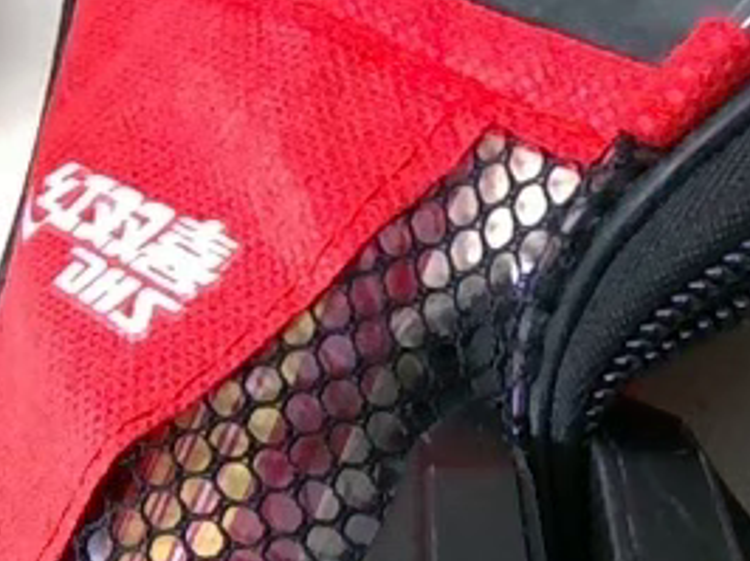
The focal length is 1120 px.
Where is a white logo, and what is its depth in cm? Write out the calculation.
Location: (142, 260)
Opposite edges: (80, 302), (149, 202)
Size in the image = √((149 − 80)² + (302 − 202)²) = 121 px
Physical size ≈ 1.3 cm
Distance from the camera = focal length × physical size / size in the image = 1120 × 1.3 / 121 = 12.0 cm
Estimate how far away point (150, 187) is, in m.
0.12
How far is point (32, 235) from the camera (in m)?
0.13
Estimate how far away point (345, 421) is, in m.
0.10
